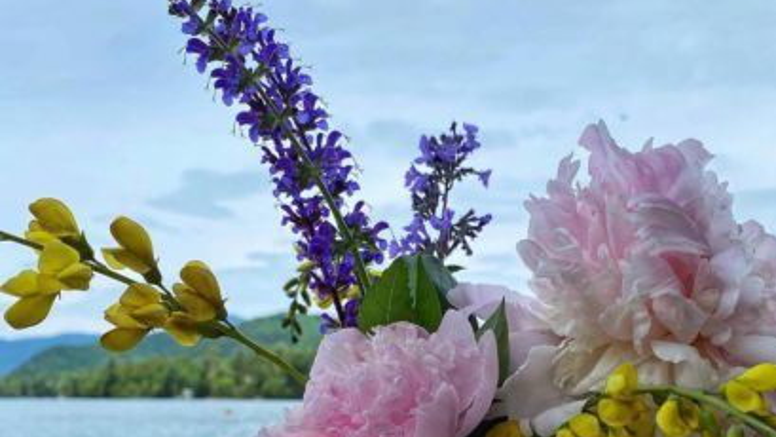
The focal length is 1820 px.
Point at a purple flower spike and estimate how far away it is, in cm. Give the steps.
Position in the image: (435, 194)
Endpoints: (431, 251), (456, 124)
Apparent span = √((456 - 431)² + (251 - 124)²) = 129 px
Physical span ≈ 4.4 cm
Depth = focal length × physical span / apparent span = 1820 × 4.4 / 129 = 62.1 cm
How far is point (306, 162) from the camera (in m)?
0.586
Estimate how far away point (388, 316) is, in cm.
57.0
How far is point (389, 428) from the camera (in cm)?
54.2
